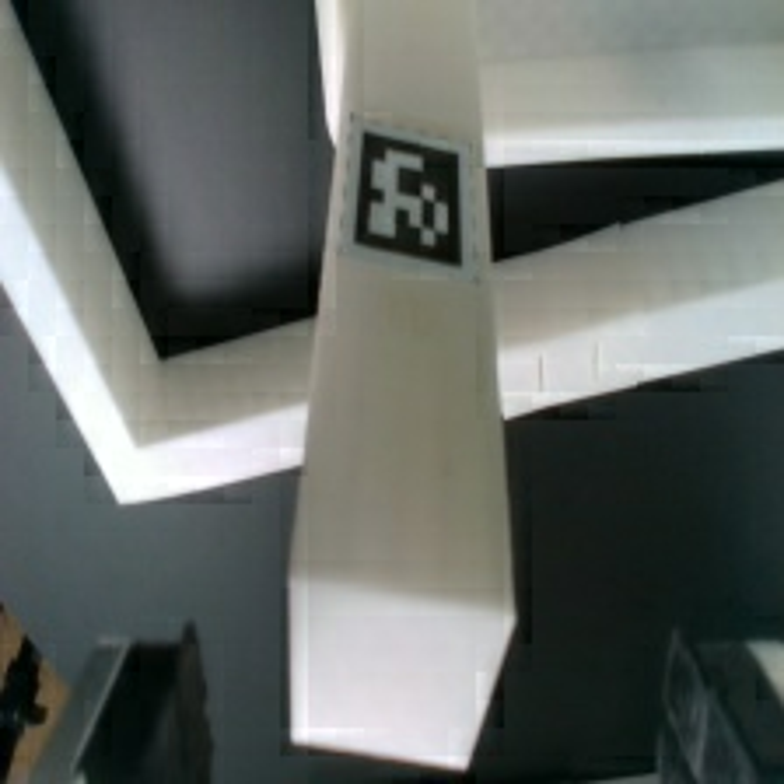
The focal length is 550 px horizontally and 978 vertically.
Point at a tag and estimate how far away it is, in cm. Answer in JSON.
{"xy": [414, 194], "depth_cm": 10.7}
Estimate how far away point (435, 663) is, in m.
0.080
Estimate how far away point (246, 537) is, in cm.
31.4
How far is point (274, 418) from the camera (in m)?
0.227
